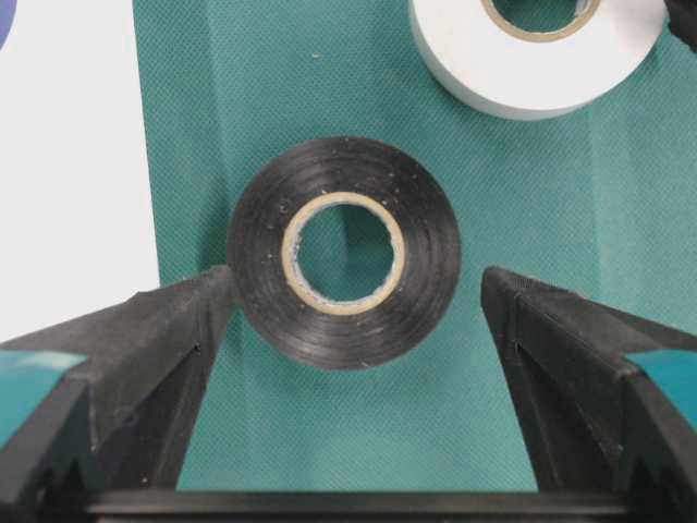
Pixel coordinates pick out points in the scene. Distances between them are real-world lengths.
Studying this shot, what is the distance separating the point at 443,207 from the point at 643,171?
6.9cm

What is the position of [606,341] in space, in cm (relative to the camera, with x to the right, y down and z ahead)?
(4.2, 1.3, 10.8)

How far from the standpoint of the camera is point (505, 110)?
0.209m

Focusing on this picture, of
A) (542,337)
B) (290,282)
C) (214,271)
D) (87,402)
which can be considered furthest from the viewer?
(290,282)

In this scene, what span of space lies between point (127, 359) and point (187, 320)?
29 millimetres

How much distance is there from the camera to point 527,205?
0.222m

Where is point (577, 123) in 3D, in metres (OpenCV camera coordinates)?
(0.077, -0.042, 0.221)

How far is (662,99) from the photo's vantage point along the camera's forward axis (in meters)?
0.220

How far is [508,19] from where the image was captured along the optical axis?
0.220 metres

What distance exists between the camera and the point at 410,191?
0.205 metres

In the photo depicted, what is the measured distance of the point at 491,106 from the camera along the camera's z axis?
210 millimetres

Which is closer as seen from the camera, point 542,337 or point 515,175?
point 542,337

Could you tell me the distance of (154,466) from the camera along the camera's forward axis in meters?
0.126

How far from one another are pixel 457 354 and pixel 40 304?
136 millimetres

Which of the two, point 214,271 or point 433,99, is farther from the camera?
point 433,99

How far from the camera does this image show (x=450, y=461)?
8.81 inches

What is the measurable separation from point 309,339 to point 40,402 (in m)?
0.120

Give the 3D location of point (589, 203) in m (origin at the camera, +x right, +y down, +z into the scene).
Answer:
(0.081, -0.017, 0.221)

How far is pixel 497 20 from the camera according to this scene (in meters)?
0.203

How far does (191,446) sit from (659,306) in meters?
0.158

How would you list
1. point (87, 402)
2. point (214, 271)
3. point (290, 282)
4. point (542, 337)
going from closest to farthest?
1. point (87, 402)
2. point (542, 337)
3. point (214, 271)
4. point (290, 282)

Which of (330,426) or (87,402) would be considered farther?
(330,426)

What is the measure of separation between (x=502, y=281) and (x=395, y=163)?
6.9cm
